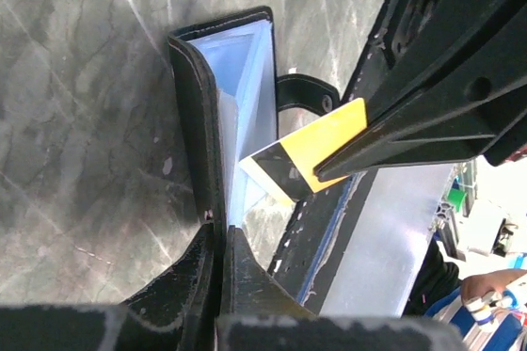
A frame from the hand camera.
Relative to the jaws, the side-to-side position of the card holder seen at (211,97) is 5 millimetres to the left.
Along the gripper's pointing direction, the card holder seen at (211,97) lies ahead of the fingertips by 30 millimetres.
